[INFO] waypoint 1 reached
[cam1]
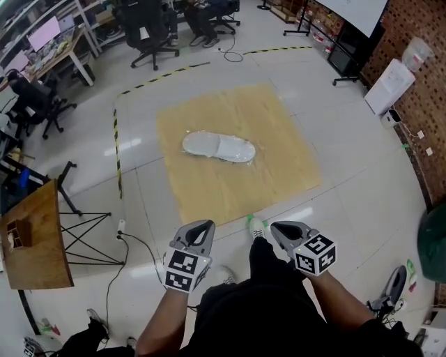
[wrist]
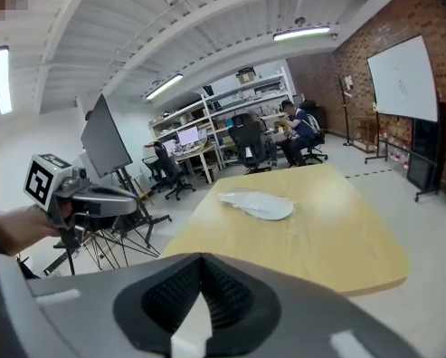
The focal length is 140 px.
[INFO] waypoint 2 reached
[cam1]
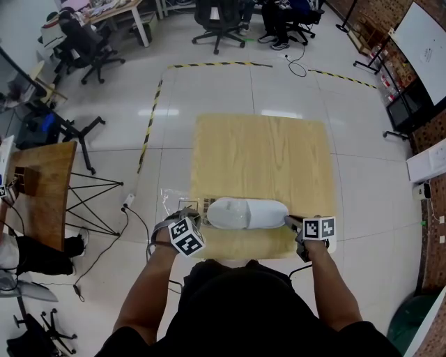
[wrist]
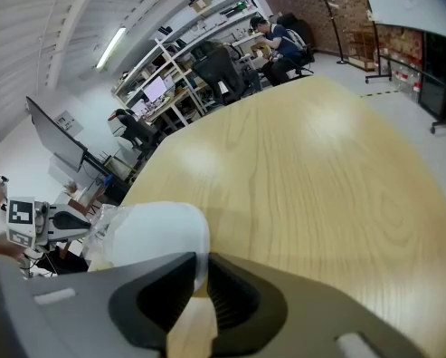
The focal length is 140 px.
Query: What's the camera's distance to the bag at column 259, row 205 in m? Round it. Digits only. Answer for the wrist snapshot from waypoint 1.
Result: 0.4
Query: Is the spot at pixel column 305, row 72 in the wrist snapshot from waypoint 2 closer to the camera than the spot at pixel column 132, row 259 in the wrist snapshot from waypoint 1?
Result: No.
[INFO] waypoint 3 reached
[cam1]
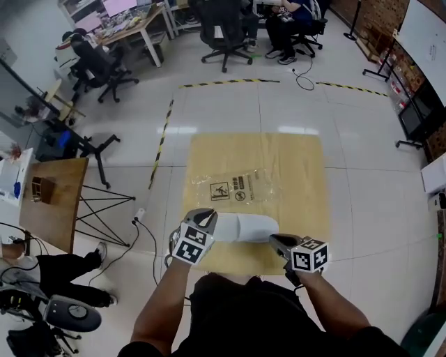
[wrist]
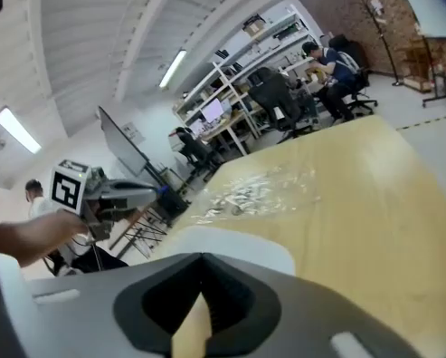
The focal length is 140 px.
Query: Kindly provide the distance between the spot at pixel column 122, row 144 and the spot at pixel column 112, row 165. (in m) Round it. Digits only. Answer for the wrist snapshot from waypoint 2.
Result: 0.8
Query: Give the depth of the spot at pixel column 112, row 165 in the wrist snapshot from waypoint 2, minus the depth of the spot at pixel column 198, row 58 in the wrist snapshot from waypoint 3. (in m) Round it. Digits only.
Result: -0.7
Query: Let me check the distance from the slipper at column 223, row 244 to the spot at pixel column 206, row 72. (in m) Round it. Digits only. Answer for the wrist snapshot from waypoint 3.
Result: 5.1
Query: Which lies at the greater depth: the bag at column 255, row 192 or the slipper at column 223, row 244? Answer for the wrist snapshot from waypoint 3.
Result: bag
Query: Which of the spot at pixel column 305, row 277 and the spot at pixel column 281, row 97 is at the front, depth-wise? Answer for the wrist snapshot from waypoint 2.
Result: spot at pixel column 305, row 277
